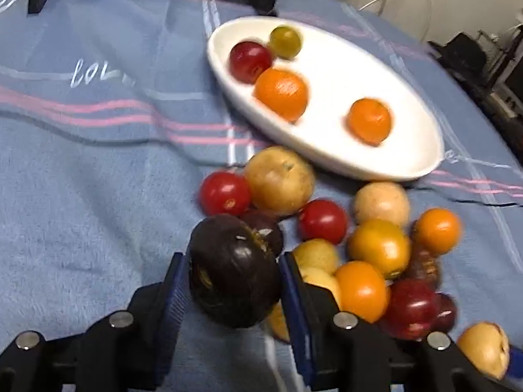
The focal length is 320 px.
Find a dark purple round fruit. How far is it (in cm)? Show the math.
Location: (264, 223)
Edges: (250, 210), (283, 245)
Apparent size = sqrt((283 - 250)**2 + (245 - 210)**2) = 48 px
Physical size ~ 2.6 cm
Depth = focal length * physical size / apparent size = 320 * 2.6 / 48 = 17.3 cm
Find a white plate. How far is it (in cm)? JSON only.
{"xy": [339, 71], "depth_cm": 36.3}
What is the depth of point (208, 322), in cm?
14.6
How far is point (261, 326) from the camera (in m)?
0.15
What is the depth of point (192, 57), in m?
0.30
